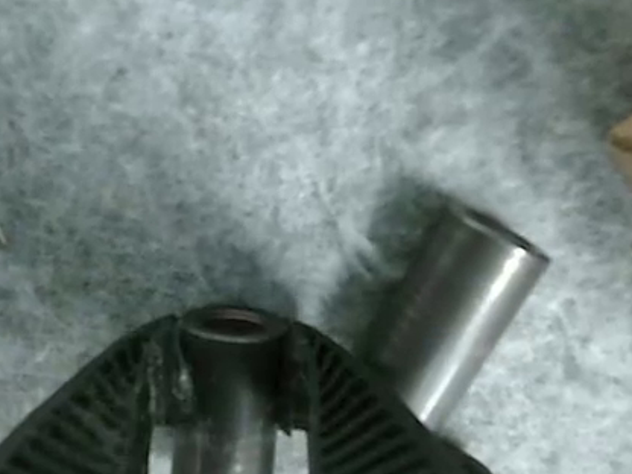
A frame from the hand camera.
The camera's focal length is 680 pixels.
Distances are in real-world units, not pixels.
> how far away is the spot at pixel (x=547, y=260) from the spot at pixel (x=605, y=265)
roughly 15 mm
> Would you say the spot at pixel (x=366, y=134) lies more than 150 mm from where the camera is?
No.
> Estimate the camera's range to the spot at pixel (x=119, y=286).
The spot at pixel (x=119, y=286) sits about 120 mm away.
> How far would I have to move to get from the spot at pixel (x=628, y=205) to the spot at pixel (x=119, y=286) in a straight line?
Roughly 87 mm.
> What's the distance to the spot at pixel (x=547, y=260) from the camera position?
Approximately 110 mm.
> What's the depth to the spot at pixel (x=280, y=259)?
Around 118 mm.
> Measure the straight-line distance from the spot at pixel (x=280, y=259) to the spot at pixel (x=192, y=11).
Estimated: 44 mm.
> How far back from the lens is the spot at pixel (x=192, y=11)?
That's 108 mm.
